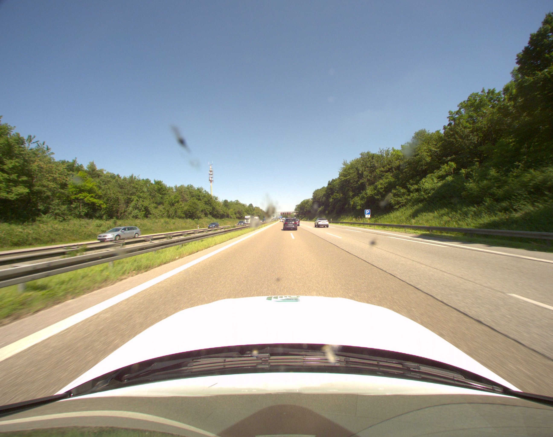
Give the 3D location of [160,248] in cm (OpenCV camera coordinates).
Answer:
(-450, 117, 780)

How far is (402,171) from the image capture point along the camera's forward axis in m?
36.4

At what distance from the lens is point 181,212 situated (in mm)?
64121

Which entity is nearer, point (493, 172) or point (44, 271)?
point (44, 271)

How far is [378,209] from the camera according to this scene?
43.8 metres

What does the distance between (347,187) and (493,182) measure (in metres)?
42.3

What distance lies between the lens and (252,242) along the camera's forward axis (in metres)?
13.5

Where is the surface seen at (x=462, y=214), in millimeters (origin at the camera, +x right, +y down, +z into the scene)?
(16954, -207, 19293)

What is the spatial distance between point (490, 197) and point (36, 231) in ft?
151

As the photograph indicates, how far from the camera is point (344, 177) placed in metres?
58.0

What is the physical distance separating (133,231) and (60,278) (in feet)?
74.2

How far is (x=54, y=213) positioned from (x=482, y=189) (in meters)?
51.3

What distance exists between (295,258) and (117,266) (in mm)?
5515

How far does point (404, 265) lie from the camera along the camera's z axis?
6.51m

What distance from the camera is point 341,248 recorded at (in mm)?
10319

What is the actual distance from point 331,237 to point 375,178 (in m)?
38.1

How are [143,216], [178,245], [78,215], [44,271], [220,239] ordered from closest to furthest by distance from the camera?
[44,271]
[178,245]
[220,239]
[78,215]
[143,216]

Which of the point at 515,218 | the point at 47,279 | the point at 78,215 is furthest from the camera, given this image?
the point at 78,215

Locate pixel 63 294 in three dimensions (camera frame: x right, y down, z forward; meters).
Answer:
(-4.20, 1.48, 4.02)

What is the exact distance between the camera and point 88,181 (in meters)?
34.9

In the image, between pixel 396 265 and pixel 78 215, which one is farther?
pixel 78 215

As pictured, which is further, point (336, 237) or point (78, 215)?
point (78, 215)

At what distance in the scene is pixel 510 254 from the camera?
8.08 metres
